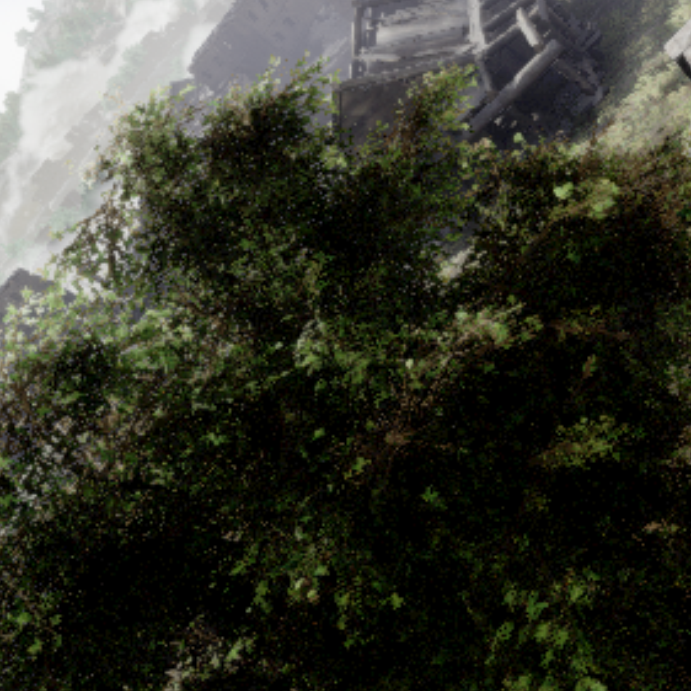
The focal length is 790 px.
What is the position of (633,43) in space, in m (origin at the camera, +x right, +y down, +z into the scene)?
(10.44, -11.09, 26.34)

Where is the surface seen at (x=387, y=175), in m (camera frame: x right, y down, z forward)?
(0.40, -1.55, 7.01)

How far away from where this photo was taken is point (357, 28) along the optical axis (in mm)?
36957

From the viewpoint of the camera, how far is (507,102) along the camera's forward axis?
26632 millimetres

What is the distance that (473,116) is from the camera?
27438 mm

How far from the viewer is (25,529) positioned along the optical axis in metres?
5.01

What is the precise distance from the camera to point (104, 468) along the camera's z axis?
19.1 ft

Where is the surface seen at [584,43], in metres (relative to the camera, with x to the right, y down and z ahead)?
(9.11, -11.67, 28.08)

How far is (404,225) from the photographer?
699cm

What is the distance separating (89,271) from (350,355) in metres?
3.52

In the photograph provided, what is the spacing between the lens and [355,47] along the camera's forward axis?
37.7 m

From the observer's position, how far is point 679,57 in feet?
61.3

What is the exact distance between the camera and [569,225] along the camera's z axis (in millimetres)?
6772
